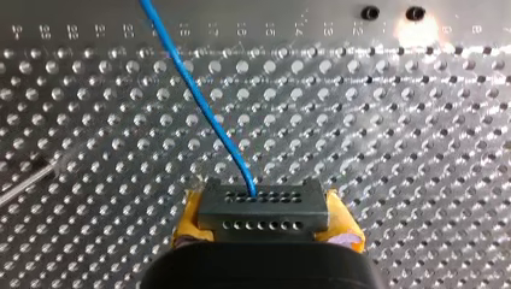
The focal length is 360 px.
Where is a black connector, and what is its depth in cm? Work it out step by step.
Location: (262, 208)
Endpoints: (198, 209), (327, 211)
Apparent size = √((327 - 198)² + (211 - 209)²) = 129 px
Actual size ≈ 4.1 cm
Depth = focal length × actual size / apparent size = 360 × 4.1 / 129 = 11.4 cm
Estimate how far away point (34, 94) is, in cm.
27.5
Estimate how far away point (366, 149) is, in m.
0.282
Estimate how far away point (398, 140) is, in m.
0.279
